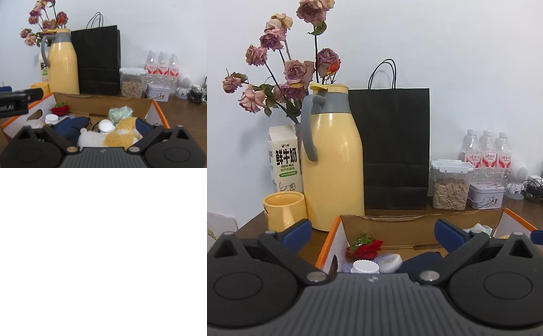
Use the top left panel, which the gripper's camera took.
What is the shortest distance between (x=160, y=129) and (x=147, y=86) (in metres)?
0.422

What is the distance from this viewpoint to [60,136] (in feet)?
0.213

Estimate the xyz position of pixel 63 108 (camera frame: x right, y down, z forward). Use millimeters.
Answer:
(-121, 72, 301)

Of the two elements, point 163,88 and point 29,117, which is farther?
point 163,88

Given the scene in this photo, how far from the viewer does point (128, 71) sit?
0.433 m

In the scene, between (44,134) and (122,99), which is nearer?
(44,134)

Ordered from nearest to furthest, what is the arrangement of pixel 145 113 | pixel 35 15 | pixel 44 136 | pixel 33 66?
pixel 44 136 < pixel 145 113 < pixel 35 15 < pixel 33 66

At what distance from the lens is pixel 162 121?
0.182 metres

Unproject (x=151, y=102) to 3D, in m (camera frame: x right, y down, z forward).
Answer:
(0.138, 0.052, 0.279)

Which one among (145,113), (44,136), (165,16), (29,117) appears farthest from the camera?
(165,16)

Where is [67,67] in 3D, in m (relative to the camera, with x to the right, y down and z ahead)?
(-0.143, -0.067, 0.407)

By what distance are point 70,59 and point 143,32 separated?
0.396 metres

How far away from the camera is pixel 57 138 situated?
0.062 meters

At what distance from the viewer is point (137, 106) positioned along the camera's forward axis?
0.951 feet

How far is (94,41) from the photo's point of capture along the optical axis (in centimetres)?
47.4

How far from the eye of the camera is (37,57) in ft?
2.372

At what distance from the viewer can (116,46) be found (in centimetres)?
43.7

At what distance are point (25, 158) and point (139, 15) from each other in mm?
652

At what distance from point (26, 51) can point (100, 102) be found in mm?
895

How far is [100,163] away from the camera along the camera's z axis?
0.042m

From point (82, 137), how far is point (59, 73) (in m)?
0.302

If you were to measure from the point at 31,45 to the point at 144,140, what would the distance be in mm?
632
